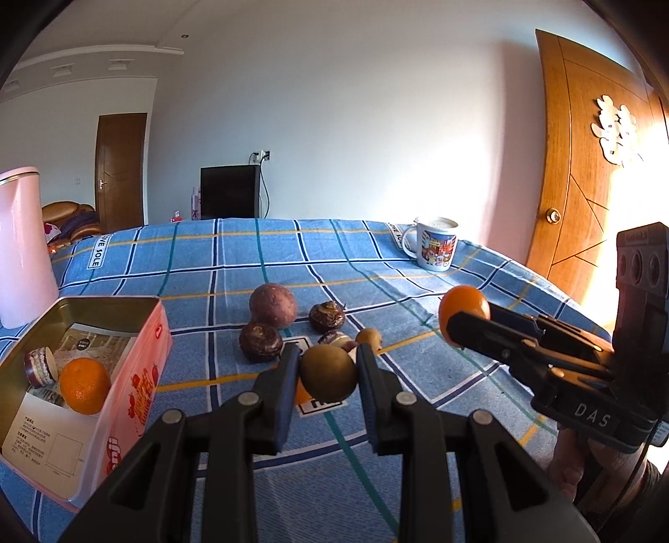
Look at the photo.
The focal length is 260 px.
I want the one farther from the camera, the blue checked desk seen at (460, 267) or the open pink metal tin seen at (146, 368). The farther one is the blue checked desk.
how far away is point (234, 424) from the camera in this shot 64 mm from the camera.
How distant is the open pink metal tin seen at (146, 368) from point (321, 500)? I get 149 mm.
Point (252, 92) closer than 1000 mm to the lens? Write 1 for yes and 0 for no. 0
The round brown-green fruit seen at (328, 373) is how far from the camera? Close to 104 mm.
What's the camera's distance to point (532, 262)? The camera is 812 mm from point (532, 262).
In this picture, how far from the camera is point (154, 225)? Roughly 390 mm from the viewpoint.
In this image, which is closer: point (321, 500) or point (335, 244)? Pretty sure it's point (321, 500).
